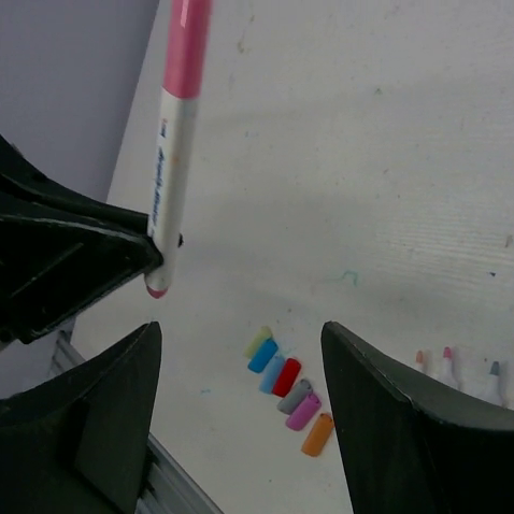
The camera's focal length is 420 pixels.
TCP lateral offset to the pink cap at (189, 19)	Left: 15 mm.
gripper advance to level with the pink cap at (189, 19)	50 mm.
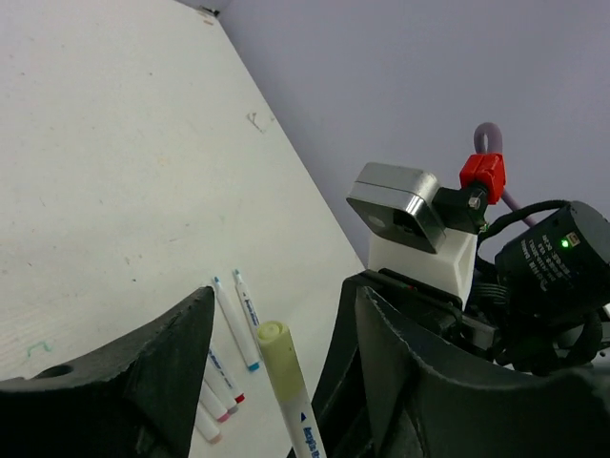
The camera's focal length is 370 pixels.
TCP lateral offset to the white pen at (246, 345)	Left: 63 mm.
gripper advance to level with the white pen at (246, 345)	100 mm.
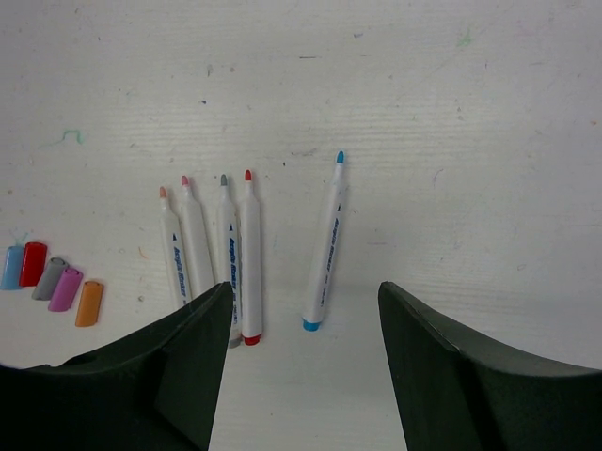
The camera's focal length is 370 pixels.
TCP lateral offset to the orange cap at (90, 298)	Left: 149 mm.
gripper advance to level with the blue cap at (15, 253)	71 mm.
